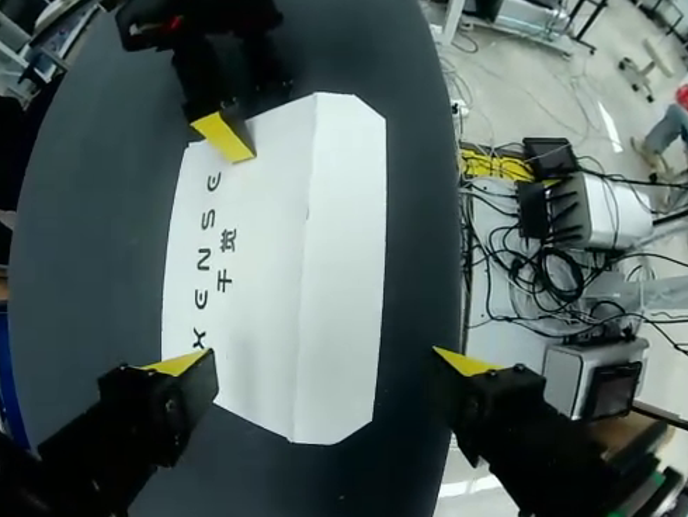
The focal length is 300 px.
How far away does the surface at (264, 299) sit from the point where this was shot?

That's 145 millimetres.

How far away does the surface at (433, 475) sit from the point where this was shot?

That's 214 millimetres.

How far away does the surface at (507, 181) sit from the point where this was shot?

That's 916 millimetres.

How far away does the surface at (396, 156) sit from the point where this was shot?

That's 250 millimetres.

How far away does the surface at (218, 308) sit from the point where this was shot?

That's 162 millimetres.

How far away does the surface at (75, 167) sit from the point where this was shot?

That's 275 millimetres.

